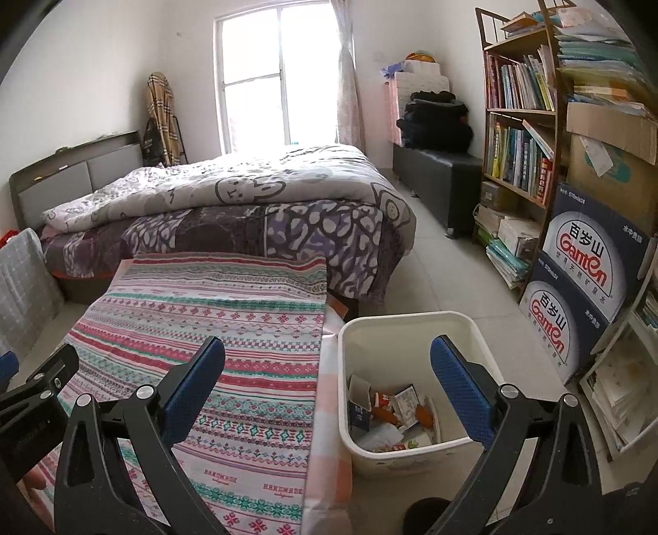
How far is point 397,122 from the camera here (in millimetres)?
1609

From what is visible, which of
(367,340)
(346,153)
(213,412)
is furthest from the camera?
(346,153)

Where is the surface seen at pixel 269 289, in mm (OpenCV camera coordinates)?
(-113, 39, 470)

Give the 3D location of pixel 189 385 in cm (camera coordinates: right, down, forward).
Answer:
(-4.8, 4.0, 7.1)

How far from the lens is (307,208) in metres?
0.59

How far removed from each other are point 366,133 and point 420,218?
1.30 meters

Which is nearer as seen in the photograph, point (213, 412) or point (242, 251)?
point (213, 412)

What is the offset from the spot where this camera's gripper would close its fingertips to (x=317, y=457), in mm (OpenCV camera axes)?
(-13, 162, 84)

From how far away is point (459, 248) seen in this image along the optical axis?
1106 millimetres

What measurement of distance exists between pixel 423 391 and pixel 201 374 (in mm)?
518

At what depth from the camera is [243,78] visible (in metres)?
2.01

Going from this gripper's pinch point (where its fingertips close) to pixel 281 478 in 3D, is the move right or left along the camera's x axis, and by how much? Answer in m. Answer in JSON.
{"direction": "left", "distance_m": 0.050}

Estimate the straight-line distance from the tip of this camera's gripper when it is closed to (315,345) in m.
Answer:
0.23

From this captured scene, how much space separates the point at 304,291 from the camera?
489 millimetres

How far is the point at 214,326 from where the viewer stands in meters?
0.39

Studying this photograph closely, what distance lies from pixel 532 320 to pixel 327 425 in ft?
2.56

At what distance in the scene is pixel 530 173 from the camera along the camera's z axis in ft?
2.17

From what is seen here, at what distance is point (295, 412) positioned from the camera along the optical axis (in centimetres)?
26.0

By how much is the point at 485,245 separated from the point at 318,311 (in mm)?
979

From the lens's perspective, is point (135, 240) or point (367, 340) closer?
point (367, 340)

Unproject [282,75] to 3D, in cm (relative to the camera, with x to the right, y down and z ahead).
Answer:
(-47.5, -195.8, 198.1)

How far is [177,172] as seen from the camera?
1534mm

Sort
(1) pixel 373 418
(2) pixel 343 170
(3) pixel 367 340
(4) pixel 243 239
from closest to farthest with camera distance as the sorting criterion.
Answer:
1. (3) pixel 367 340
2. (1) pixel 373 418
3. (4) pixel 243 239
4. (2) pixel 343 170

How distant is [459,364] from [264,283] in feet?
1.46

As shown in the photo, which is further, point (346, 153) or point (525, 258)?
point (346, 153)

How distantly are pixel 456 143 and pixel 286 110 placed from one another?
169.1 centimetres

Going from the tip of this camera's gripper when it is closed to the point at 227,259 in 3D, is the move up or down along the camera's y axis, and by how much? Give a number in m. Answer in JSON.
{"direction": "up", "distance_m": 0.058}
